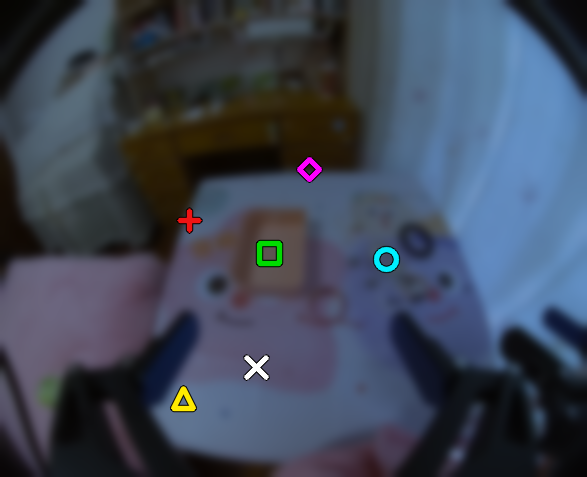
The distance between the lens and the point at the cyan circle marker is 42.8 centimeters.
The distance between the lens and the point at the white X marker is 31.8 centimeters.
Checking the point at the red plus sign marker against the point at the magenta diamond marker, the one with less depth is the point at the red plus sign marker.
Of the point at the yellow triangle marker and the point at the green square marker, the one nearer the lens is the point at the yellow triangle marker.
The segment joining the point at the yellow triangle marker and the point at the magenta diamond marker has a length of 101.7 centimeters.
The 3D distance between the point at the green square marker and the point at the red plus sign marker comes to 23.9 centimeters.
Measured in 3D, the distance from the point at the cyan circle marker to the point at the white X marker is 31.5 centimeters.
